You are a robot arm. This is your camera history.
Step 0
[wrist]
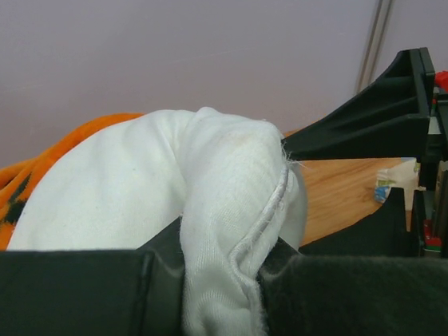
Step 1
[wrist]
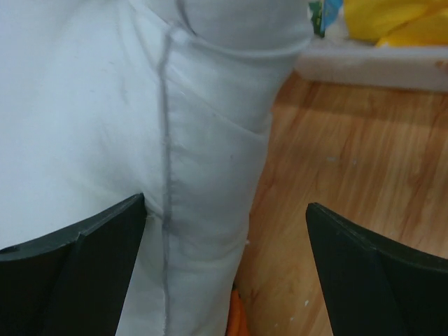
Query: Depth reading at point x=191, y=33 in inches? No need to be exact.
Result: 5 inches
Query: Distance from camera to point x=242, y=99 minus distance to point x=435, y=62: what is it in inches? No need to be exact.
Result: -5 inches
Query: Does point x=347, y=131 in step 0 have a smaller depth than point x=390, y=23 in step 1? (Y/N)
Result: Y
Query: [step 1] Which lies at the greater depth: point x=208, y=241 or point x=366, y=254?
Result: point x=208, y=241
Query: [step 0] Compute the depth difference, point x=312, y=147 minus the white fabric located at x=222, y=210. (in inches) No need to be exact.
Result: 3 inches
